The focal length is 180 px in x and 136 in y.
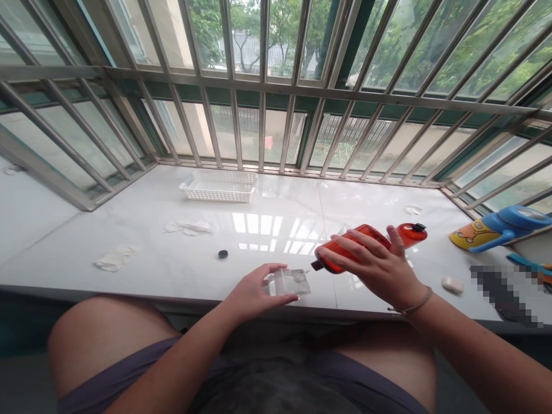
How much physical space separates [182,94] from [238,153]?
30.6 centimetres

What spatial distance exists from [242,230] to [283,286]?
110.3 cm

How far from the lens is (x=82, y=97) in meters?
0.531

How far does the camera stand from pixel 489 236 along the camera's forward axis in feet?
1.663

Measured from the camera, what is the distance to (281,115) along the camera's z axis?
4378 millimetres

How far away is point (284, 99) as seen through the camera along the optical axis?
23.99 inches

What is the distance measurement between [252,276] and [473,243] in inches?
27.38

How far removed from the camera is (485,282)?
0.508 metres

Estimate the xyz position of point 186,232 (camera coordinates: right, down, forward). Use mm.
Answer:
(-280, 103, 564)

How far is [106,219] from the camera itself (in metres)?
0.591

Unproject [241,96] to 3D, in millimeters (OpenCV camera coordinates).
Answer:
(-116, -498, 599)

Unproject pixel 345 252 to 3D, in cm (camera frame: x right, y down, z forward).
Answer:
(11.6, 10.1, 29.5)

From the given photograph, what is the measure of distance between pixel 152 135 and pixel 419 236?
3.697 ft

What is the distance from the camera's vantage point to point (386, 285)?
0.272 metres

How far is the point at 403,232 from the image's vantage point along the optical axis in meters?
0.478

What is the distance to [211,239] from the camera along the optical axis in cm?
55.7

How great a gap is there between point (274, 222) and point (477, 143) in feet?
3.824
